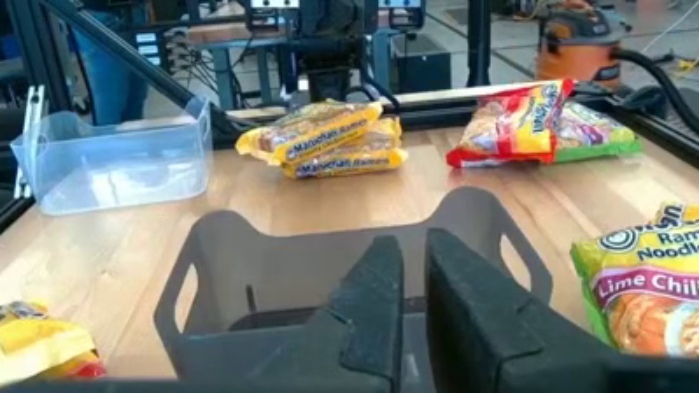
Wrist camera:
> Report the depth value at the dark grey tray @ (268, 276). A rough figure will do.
38 centimetres
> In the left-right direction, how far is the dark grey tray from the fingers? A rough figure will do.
6 centimetres left
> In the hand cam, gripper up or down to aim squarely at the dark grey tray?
Down
